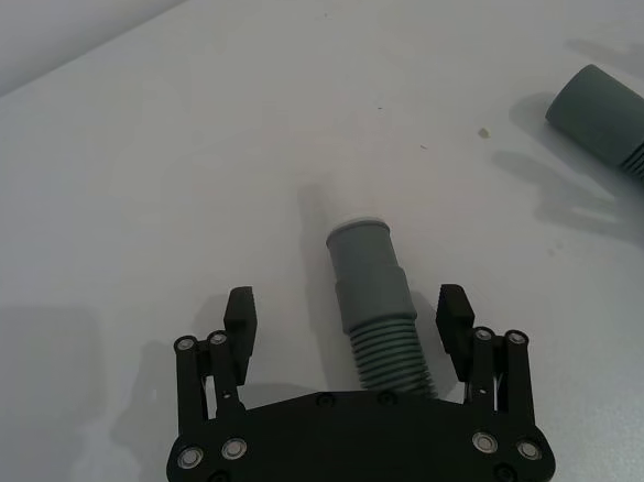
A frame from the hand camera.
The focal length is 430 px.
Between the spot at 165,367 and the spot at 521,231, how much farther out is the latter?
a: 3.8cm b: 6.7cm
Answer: a
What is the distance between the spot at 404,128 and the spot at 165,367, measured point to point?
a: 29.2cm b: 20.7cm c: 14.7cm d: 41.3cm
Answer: c
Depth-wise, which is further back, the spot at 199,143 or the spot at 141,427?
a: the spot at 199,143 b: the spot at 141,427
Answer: a
